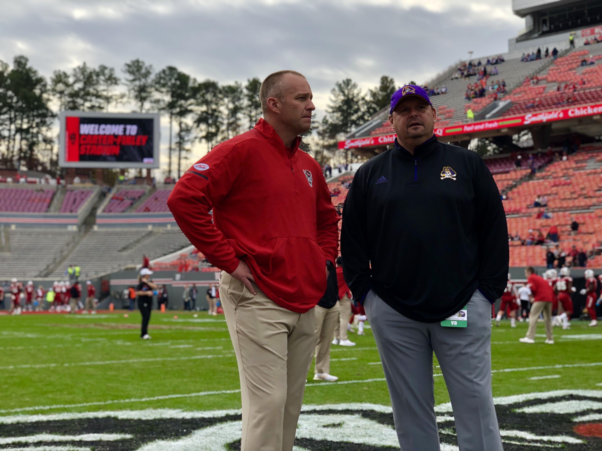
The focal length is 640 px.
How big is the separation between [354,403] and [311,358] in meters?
3.53

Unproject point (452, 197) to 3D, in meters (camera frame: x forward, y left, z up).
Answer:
(3.22, -0.77, 0.14)

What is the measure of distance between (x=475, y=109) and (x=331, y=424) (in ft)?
115

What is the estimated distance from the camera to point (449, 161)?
3.34m

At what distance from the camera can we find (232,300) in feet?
10.7

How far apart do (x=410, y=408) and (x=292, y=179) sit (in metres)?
1.35

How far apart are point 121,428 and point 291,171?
341 centimetres

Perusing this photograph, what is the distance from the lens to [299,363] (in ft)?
11.1

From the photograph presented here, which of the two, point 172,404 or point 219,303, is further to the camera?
point 219,303

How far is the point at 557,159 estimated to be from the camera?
116ft

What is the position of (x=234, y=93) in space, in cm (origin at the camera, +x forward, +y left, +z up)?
(6912, 725, 1434)

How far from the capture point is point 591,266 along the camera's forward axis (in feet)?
76.6

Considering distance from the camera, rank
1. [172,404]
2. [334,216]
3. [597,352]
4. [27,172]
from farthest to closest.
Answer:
[27,172] → [597,352] → [172,404] → [334,216]

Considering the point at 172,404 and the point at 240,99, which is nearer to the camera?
the point at 172,404

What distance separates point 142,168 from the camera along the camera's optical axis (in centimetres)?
5009

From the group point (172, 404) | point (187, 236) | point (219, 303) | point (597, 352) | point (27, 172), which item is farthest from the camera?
point (27, 172)

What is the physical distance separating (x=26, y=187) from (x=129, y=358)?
156ft

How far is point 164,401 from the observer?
710cm

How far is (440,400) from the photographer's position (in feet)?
11.8

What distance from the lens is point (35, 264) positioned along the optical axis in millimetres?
45094

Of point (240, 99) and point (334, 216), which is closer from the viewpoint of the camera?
point (334, 216)

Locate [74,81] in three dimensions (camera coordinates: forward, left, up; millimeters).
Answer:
(69500, 24684, 15701)

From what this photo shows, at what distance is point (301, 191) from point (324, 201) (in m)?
0.31
